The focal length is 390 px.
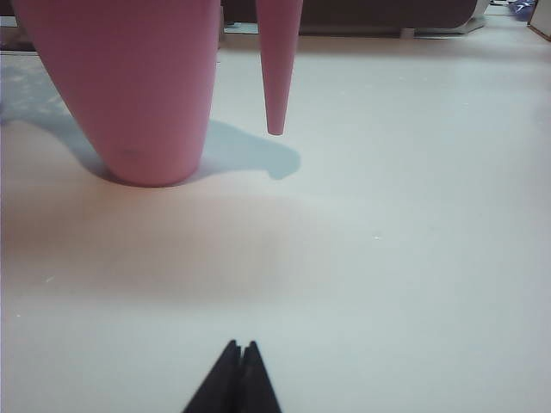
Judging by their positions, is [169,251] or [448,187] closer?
[169,251]

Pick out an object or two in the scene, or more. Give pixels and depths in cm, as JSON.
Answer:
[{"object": "watering can", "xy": [139, 86], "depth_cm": 25.3}]

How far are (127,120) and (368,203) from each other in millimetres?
199

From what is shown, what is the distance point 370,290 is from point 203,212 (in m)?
0.15

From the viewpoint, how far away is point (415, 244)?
0.964 feet

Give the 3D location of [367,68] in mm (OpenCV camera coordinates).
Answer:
(130, -206, 591)

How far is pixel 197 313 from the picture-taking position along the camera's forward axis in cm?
24.4

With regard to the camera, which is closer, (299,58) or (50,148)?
(50,148)

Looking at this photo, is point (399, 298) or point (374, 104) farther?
point (374, 104)

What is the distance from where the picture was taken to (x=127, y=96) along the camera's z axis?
258 millimetres

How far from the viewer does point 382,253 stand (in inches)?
11.27

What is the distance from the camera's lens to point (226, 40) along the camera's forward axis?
0.70 meters

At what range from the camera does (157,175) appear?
0.34 metres

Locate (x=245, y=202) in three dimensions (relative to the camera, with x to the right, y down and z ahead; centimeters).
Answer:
(-2.9, -0.2, 33.2)

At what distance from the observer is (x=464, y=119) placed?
1.505 ft

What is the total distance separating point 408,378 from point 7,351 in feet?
0.74

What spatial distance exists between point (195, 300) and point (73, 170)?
20.4 centimetres

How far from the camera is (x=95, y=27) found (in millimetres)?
216
